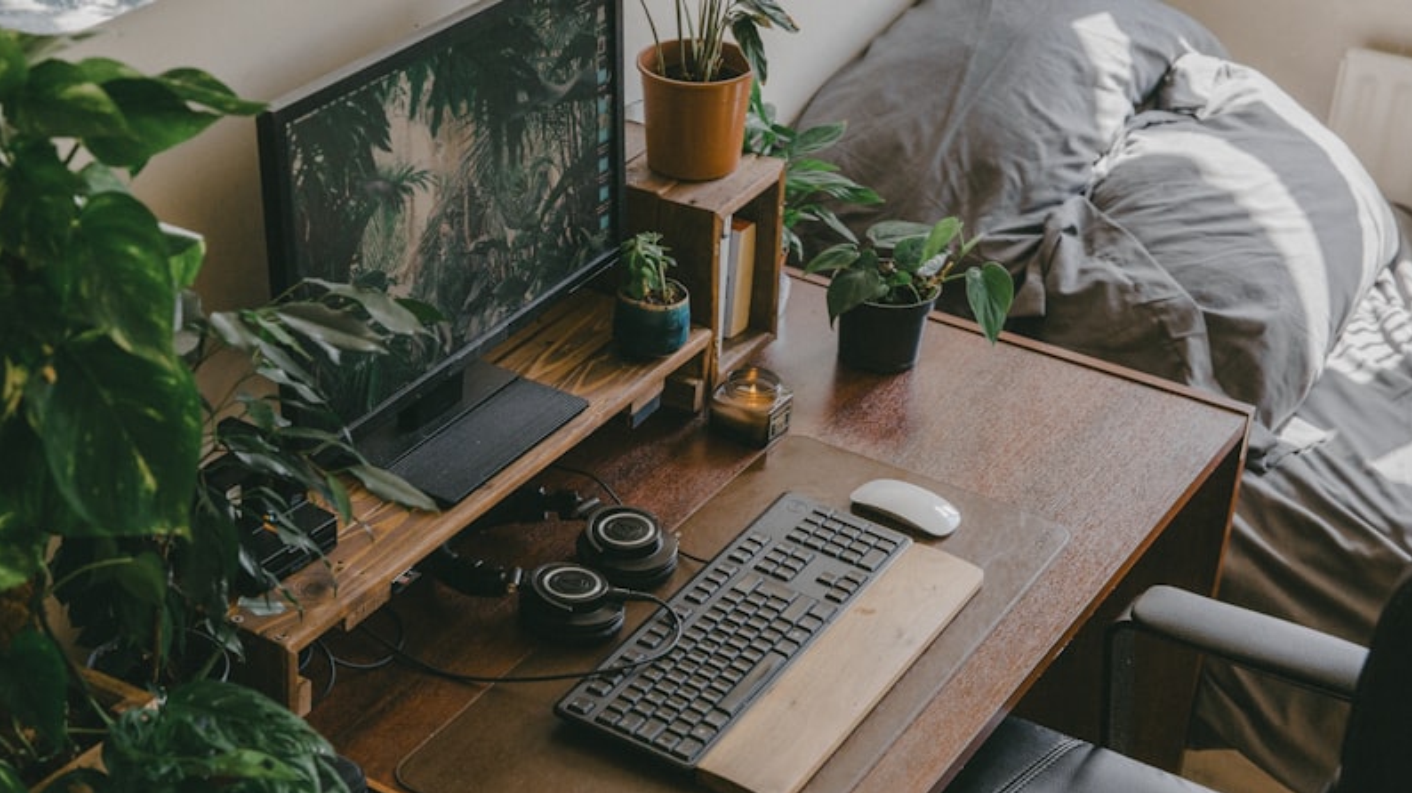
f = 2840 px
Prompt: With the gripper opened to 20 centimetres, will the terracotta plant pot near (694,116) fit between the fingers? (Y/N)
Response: Y

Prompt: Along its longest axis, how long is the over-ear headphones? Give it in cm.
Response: 24

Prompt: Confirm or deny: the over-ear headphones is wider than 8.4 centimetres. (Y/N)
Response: Y

